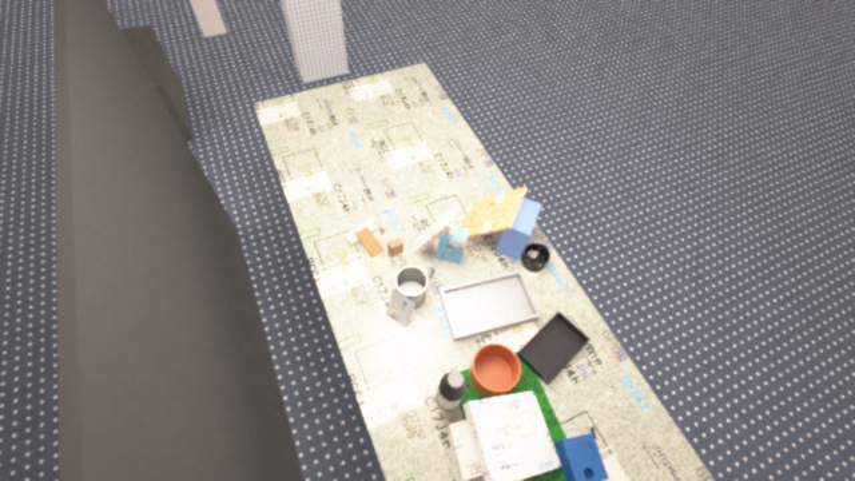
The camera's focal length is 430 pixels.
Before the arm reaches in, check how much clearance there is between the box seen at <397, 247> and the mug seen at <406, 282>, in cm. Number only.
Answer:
8.2
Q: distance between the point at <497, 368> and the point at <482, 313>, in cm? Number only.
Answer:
14.0
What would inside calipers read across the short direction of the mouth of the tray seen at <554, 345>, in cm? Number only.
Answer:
9.1
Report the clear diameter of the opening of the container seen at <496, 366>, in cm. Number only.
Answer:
10.2
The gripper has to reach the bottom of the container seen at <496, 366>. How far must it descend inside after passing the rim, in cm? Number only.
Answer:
6.7
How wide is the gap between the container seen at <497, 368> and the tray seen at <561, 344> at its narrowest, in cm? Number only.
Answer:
2.8
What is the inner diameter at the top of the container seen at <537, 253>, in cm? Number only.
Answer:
6.8
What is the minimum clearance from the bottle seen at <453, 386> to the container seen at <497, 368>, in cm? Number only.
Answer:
3.5
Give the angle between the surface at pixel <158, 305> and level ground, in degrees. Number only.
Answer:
90
